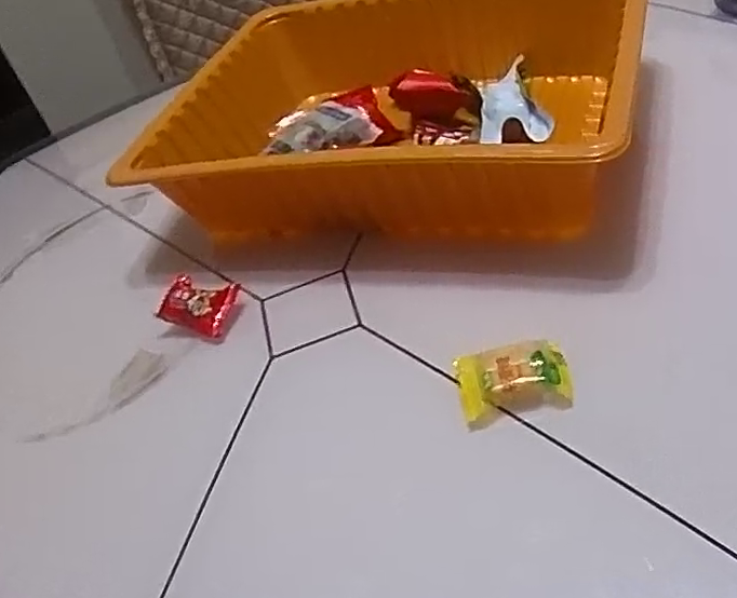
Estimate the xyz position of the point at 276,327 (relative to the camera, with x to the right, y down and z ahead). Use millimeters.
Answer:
(-46, 14, 405)

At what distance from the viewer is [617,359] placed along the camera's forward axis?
328 mm

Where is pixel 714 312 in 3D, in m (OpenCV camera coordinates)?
(0.151, 0.001, 0.332)

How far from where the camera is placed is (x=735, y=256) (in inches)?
13.91

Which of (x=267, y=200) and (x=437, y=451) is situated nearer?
(x=437, y=451)

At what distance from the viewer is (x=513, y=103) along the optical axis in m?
0.447

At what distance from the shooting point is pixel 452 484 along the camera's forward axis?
12.04 inches

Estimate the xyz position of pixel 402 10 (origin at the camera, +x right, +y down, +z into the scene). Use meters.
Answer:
(0.022, -0.197, 0.522)

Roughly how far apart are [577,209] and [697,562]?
0.182 m

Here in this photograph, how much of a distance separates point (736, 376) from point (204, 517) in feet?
0.753

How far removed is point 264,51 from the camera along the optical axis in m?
0.552

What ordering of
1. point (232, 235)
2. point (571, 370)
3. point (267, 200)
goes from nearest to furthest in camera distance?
point (571, 370) → point (267, 200) → point (232, 235)

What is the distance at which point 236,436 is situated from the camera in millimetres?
358

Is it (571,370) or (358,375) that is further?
(358,375)

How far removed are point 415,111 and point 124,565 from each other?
1.021ft

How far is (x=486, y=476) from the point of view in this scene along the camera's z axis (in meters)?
0.304

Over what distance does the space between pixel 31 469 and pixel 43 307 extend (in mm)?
140

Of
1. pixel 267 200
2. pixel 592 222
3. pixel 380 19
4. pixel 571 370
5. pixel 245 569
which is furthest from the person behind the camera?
pixel 380 19

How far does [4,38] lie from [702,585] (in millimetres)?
1530

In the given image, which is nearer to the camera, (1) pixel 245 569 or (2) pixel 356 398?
(1) pixel 245 569

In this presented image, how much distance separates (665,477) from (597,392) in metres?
0.050

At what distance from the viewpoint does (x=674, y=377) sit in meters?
0.312

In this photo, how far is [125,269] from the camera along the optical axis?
49.0 cm
